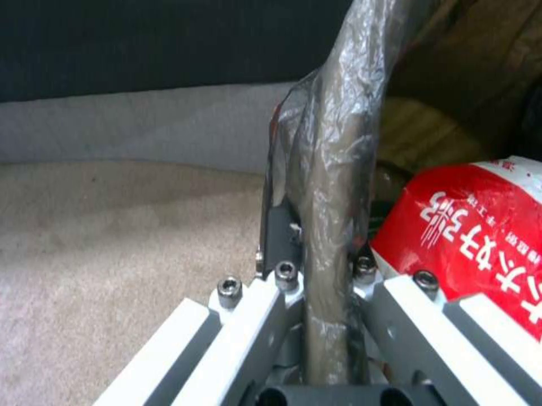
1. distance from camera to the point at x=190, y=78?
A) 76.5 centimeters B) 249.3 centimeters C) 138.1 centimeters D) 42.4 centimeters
D)
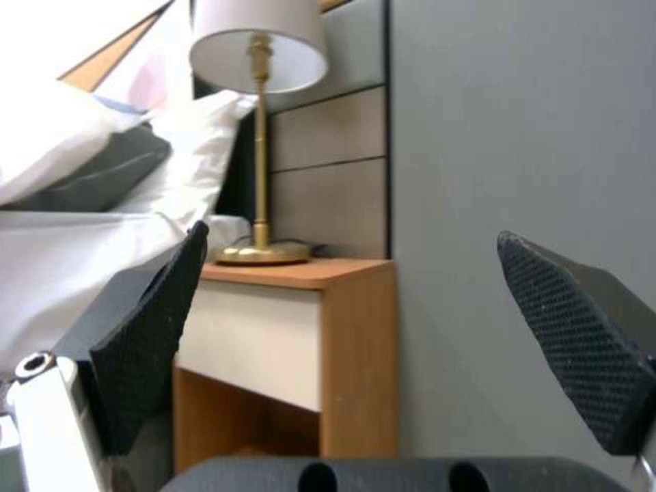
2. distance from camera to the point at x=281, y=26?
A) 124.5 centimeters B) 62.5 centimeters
B)
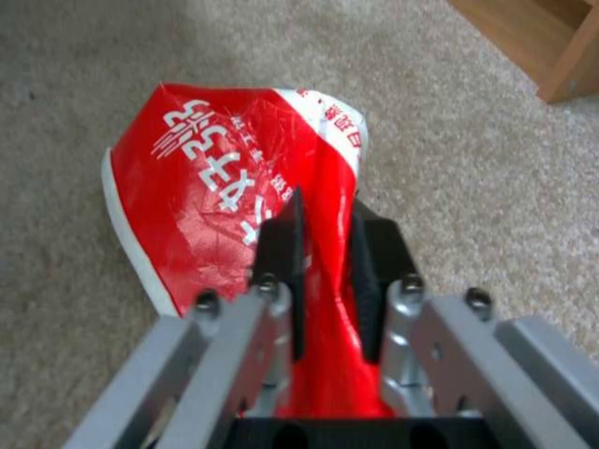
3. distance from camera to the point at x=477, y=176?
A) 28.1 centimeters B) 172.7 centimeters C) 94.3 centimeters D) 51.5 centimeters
A)
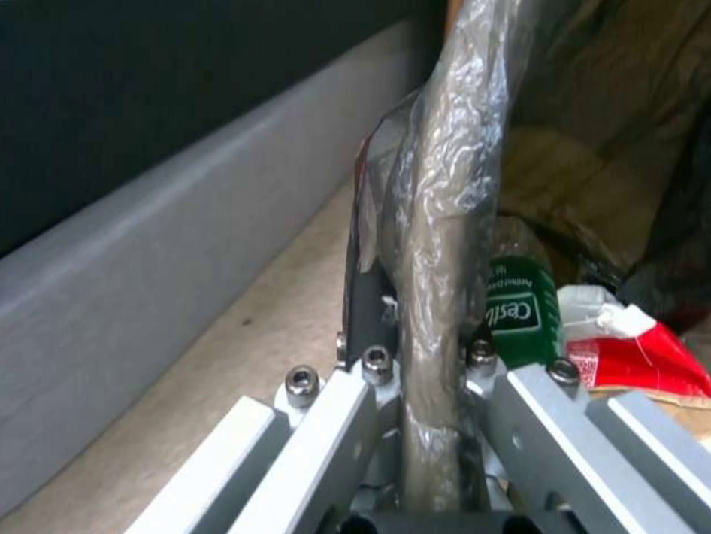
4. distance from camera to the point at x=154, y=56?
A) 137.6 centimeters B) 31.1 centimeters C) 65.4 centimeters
B)
